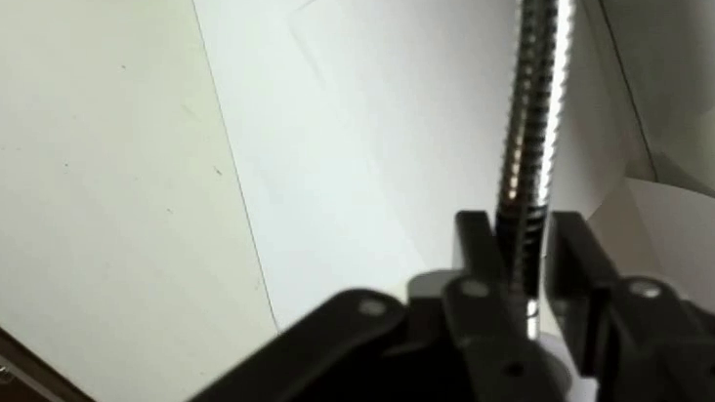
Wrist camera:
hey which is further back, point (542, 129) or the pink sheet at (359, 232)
pink sheet not visible
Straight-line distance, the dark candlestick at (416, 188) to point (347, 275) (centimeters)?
not found
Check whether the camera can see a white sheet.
yes
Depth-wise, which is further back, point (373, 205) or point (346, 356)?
point (373, 205)
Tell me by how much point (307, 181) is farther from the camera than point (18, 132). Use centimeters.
roughly 9.3 cm
